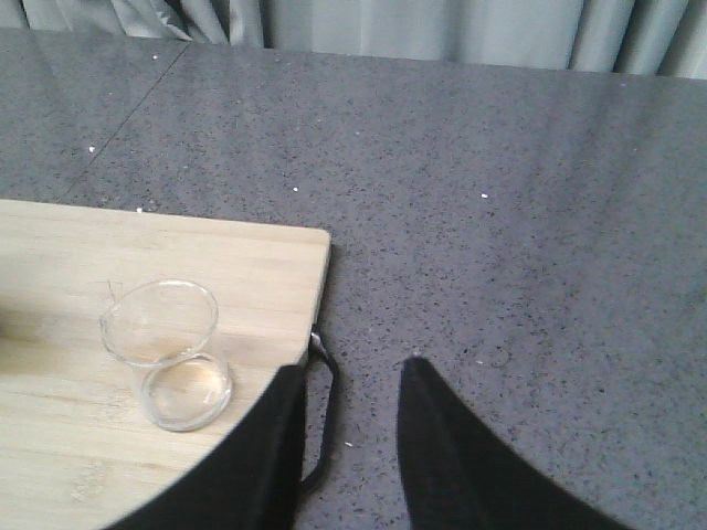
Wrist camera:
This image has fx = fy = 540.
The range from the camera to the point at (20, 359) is 11.6 inches.
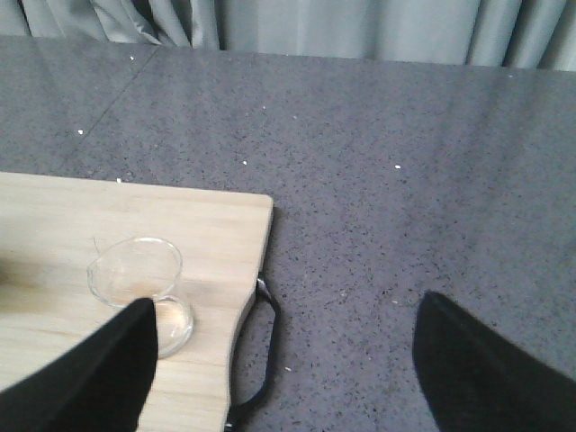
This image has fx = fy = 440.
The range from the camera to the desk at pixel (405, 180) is 16.7 inches.
